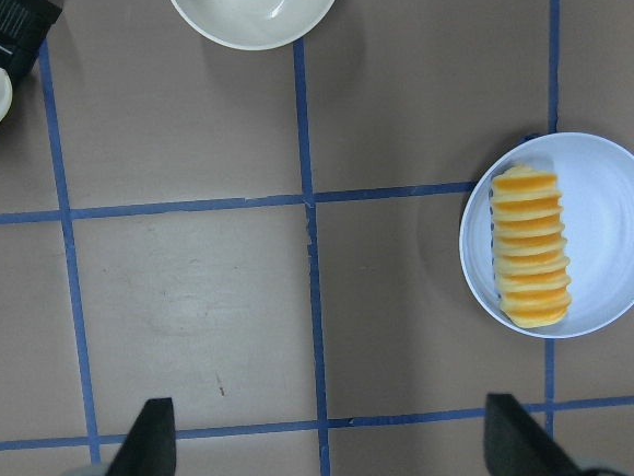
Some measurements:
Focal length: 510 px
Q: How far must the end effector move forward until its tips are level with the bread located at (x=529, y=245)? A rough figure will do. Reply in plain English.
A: Estimated 31 centimetres.
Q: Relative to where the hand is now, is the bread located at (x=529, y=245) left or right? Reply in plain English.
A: From what I can see, right.
